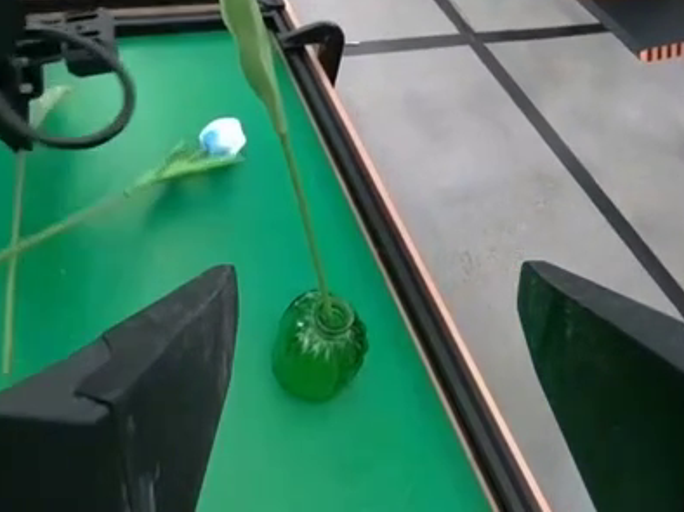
Operator: At what distance from the camera does the green vase at <318, 346> appear (meters)? Return JSON.
Robot: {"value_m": 0.382}
Operator: how much do i slide the jaws over and up or down so they're lined up on the green vase at <318, 346>
Answer in meters. Return JSON. Count right and down as positive.
Robot: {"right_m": -0.009, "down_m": 0.175}
